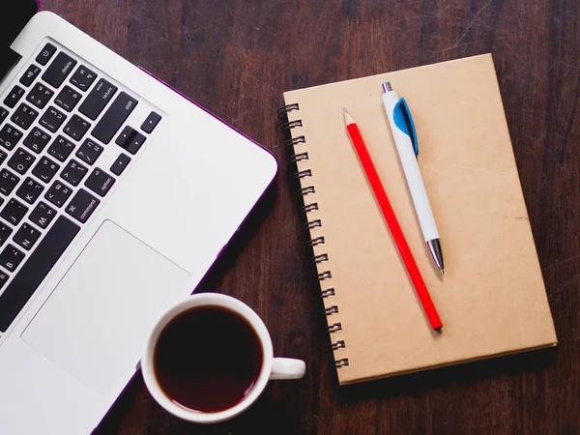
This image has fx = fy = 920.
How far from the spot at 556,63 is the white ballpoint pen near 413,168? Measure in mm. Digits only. 143
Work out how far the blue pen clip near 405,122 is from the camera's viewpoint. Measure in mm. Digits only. 667
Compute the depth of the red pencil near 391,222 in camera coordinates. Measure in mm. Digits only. 661
